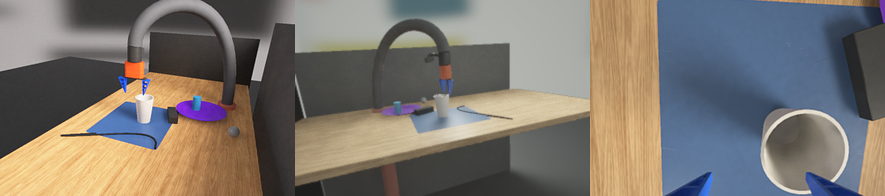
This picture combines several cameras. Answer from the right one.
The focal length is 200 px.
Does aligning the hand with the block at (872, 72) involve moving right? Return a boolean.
true
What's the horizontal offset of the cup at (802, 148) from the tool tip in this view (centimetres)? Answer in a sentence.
I need to move sideways to line up with the cup at (802, 148), and the move is 5.9 cm right.
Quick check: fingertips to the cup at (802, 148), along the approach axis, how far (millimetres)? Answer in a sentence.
The approach depth from the fingertips to the cup at (802, 148) is about 86 mm.
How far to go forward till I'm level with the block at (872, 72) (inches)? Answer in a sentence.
Depth-wise, along the approach, the block at (872, 72) lies in front of the fingers by 3.6 in.
